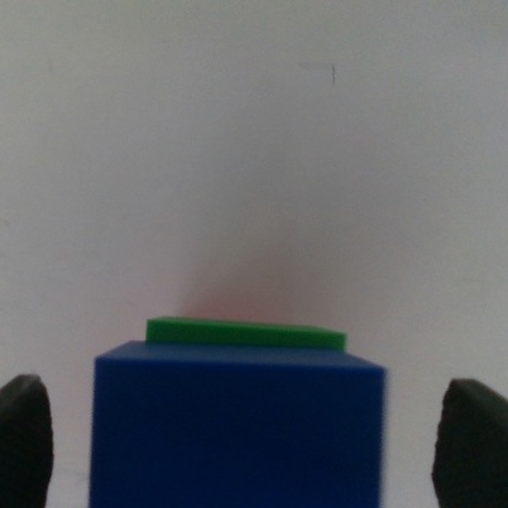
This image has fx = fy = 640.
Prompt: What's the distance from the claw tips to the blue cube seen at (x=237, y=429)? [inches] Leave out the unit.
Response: 0.3

